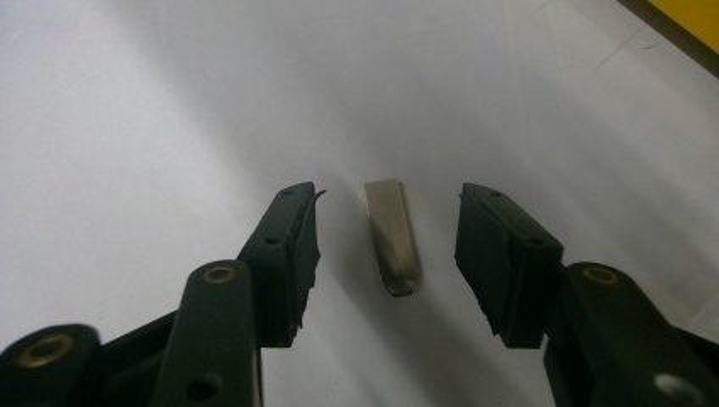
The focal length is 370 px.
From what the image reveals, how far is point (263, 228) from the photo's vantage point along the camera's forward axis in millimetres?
80

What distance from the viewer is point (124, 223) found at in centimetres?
13.2

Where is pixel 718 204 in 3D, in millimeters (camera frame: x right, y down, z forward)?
(119, 0, 121)

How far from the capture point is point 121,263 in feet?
0.42

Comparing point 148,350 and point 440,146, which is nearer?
point 148,350

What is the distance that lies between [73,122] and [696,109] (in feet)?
0.75

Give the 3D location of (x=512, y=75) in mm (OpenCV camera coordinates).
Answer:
(57, -47, 136)

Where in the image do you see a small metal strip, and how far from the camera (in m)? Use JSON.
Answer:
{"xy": [392, 239], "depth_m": 0.122}

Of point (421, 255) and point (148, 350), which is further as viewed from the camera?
point (421, 255)

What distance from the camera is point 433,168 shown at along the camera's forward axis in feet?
0.42

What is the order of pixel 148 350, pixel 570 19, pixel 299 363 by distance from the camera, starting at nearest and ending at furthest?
pixel 148 350 → pixel 299 363 → pixel 570 19

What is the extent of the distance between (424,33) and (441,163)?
5.3 cm

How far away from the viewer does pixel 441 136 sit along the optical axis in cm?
13.2

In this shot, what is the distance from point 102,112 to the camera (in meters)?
0.14

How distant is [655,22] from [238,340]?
0.579 ft

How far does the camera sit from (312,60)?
14.2 centimetres

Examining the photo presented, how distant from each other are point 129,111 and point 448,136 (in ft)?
0.40

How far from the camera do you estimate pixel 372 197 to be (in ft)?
0.41
